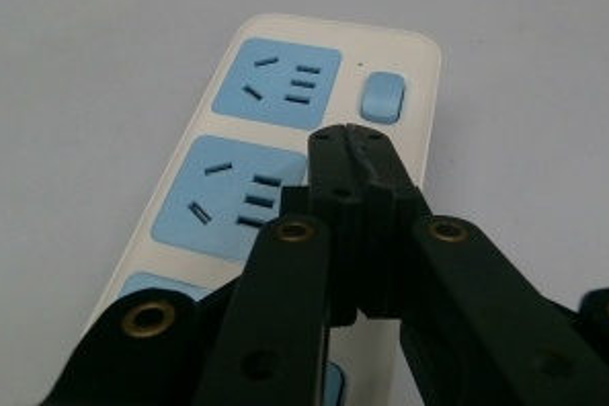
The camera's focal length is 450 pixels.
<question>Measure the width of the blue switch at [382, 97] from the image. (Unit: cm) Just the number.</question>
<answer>1.1</answer>
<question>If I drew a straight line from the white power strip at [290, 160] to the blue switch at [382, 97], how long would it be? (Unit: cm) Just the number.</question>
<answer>3.3</answer>
